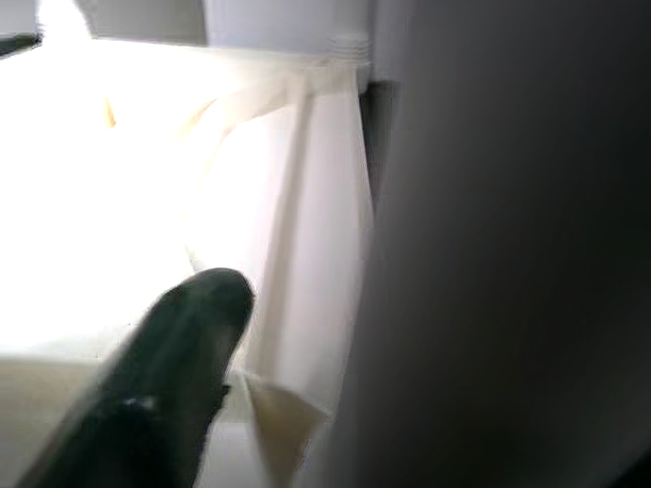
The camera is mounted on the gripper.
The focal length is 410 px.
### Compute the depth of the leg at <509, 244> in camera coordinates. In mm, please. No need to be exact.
68 mm, roughly.

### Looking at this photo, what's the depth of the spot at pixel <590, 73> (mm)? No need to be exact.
The spot at pixel <590, 73> sits about 61 mm away.

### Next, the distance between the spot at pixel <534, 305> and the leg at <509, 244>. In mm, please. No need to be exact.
About 11 mm apart.

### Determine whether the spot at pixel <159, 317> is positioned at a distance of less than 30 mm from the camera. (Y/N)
N

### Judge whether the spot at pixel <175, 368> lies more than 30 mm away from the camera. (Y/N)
Y

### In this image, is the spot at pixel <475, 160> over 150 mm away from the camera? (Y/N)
N

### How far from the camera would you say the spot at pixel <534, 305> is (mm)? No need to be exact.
Looks like 67 mm.

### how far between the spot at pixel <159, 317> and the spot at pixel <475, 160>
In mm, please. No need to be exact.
Around 66 mm, point to point.

